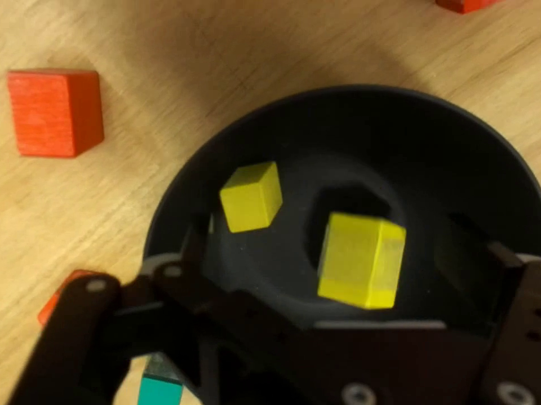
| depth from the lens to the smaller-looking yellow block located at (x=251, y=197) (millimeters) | 188 |
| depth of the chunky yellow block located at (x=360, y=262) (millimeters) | 197 |
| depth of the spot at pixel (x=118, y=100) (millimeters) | 211 |
